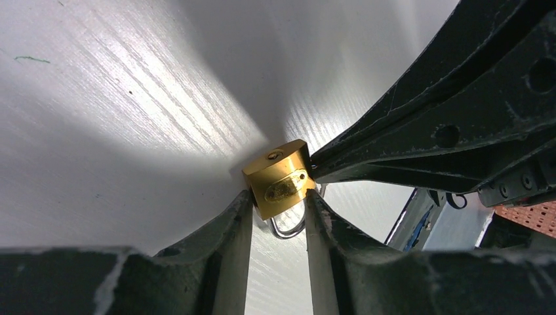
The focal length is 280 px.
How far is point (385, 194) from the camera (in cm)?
27.2
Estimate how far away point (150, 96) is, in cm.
10.7
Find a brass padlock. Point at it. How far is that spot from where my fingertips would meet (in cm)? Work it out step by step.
Where the fingertips would meet: at (278, 194), depth ≈ 14.9 cm
Brass padlock: at (278, 180), depth ≈ 14.1 cm
Forward = object depth - fingertip depth = 14.1 - 14.9 = -0.8 cm
Right of the fingertips ≈ 0.0 cm
Down from the fingertips ≈ -0.8 cm
Straight-line distance = √(forward² + right² + down²) = √((-0.8)² + 0.0² + (-0.8)²) = 1.1 cm
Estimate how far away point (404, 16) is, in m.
0.21
